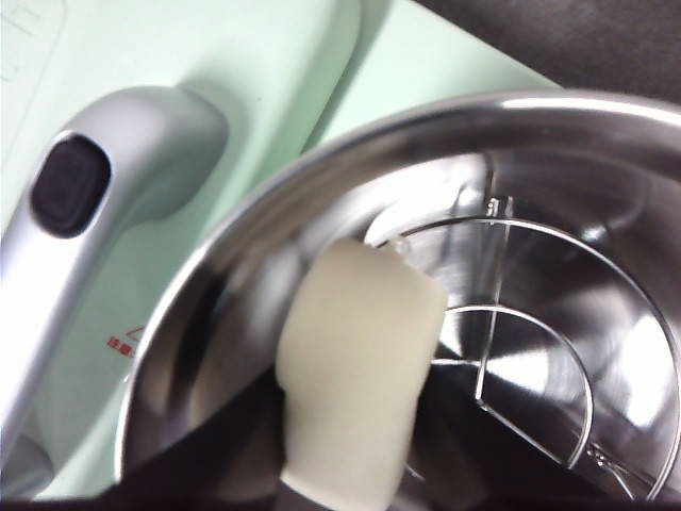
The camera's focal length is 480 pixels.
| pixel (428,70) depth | 16.0 centimeters |
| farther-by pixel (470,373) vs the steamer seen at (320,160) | 6.8 centimeters |
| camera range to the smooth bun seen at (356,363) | 9.9 centimeters |
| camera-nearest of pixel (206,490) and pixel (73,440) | pixel (206,490) |
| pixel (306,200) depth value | 10.2 centimeters |
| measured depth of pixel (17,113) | 14.1 centimeters |
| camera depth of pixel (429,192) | 13.5 centimeters |
